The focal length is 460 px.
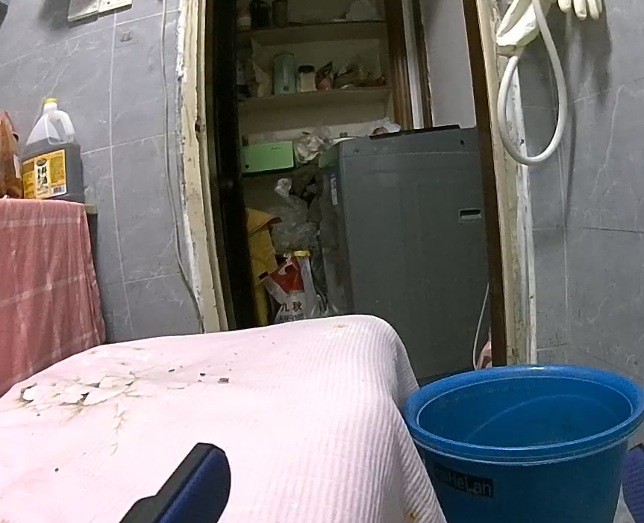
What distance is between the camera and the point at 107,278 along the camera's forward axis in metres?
0.936

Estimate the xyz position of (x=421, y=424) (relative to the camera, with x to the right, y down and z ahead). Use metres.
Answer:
(0.104, 0.177, 0.467)

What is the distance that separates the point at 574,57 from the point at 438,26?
3.587 ft

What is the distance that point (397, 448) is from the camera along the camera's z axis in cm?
28.7

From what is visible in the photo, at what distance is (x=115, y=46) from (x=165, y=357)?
77.2cm

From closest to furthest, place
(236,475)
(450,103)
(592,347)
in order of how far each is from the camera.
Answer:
(236,475)
(592,347)
(450,103)

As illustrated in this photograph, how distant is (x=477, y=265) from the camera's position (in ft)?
4.525

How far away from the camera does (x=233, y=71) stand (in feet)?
6.046

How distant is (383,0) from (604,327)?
6.746ft

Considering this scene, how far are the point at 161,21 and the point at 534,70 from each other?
868mm

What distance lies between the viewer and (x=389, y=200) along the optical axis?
1.332 m

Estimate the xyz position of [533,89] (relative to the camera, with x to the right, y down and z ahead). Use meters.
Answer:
(0.471, -0.421, 0.941)

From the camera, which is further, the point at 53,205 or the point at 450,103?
the point at 450,103

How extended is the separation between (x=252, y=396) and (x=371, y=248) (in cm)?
103.4

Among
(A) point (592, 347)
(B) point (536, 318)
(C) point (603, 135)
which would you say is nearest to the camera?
(C) point (603, 135)

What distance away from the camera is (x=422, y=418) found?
1.582ft

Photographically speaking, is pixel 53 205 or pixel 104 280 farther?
pixel 104 280

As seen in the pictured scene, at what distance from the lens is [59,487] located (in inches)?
8.81

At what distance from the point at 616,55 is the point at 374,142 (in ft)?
2.415

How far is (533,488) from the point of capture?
0.327 meters

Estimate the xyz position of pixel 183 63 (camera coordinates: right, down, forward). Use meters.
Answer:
(-0.322, -0.439, 0.922)

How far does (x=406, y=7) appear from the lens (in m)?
2.069

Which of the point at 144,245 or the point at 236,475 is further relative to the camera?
the point at 144,245
